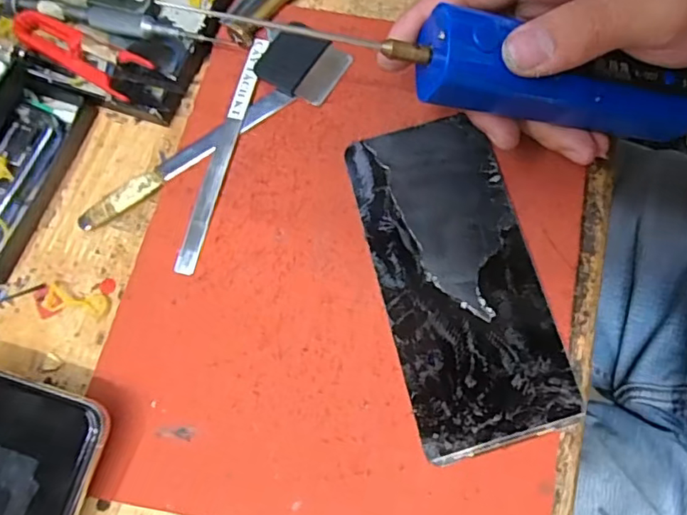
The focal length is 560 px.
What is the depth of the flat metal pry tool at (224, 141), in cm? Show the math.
Edge pixels: (261, 37), (182, 275)
Real span across the view ≈ 12.5 cm
Span in the image = √((261 − 182)² + (275 − 37)²) = 251 px
Distance from the camera = focal length × real span / span in the image = 560 × 12.5 / 251 = 27.9 cm
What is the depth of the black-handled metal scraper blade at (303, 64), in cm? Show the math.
Edge pixels: (269, 41), (337, 83)
Real span across the view ≈ 4.2 cm
Span in the image = √((337 − 269)² + (83 − 41)²) = 80 px
Distance from the camera = focal length × real span / span in the image = 560 × 4.2 / 80 = 29.4 cm
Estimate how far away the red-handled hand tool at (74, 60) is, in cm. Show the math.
Edge pixels: (12, 32), (130, 100)
Real span across the view ≈ 7.0 cm
Span in the image = √((130 − 12)² + (100 − 32)²) = 136 px
Distance from the camera = focal length × real span / span in the image = 560 × 7.0 / 136 = 28.8 cm
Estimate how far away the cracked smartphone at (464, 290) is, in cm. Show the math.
Edge pixels: (407, 127), (506, 445)
Real span across the view ≈ 15.4 cm
Span in the image = √((506 − 407)² + (445 − 127)²) = 333 px
Distance from the camera = focal length × real span / span in the image = 560 × 15.4 / 333 = 25.9 cm
